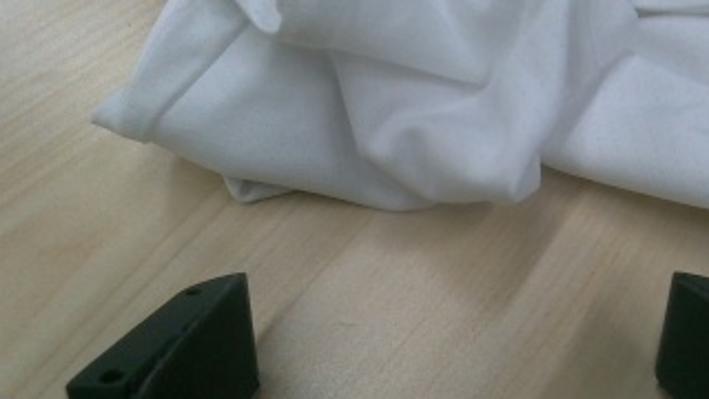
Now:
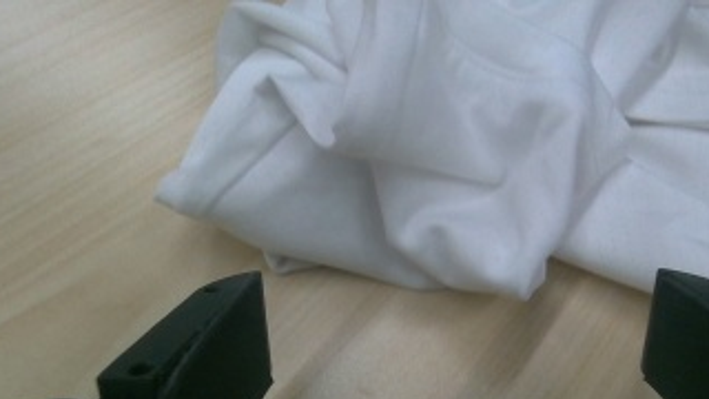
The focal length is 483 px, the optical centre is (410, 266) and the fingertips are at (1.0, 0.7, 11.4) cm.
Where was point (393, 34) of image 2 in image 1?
out of view
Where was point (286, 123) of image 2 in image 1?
[237, 23]
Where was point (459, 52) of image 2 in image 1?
out of view
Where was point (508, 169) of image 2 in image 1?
[493, 64]
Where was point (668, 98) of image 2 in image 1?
out of view
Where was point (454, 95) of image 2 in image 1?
out of view
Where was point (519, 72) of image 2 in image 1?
out of view
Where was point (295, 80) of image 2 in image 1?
out of view
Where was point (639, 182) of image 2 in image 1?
[644, 76]
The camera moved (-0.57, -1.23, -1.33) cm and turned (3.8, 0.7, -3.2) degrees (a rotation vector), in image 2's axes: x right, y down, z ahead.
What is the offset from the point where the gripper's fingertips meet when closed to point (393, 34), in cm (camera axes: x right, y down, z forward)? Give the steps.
Match in image 1: out of view, so can't triangulate
Estimated depth ~ 10.3 cm
Right of the camera = (x - centre x) * depth / focal length = (393 - 410) * 10.3 / 483 = -0.4 cm
Down from the camera = (y - centre y) * depth / focal length = (34 - 266) * 10.3 / 483 = -4.9 cm
Offset = (right, down, depth) - fingertips = (-0.4, -4.9, 10.3) - (1.0, 0.7, 11.4) = (-1.4, -5.6, -1.1) cm
Between the fingers? no
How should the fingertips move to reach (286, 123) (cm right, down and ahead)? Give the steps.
Match in image 1: (237, 23)
Lens distortion: small
Corrected for the turn = (237, 23) rotated by (-3.8, -0.7, 3.2) degrees = (248, 52)
Disparity in y = 52 - 123 = -71 px
Pixels from centre = 52 - 266 = -214 px
Depth = (focal length * move down - pixels from centre * move ahead) / disparity = (483 * (-1.23) - (-214) * (-1.33)) / (-71) = (-594.09 - 284.62) / (-71) = -878.71 / (-71) = 12.4 cm
Right of the camera = (x - centre x) * depth / focal length = (286 - 410) * 12.4 / 483 = -3.2 cm
Down from the camera = (y - centre y) * depth / focal length = (123 - 266) * 12.4 / 483 = -3.7 cm
Offset = (right, down, depth) - fingertips = (-3.2, -3.7, 12.4) - (1.0, 0.7, 11.4) = (-4.2, -4.4, 1.0) cm
Between the fingers? no
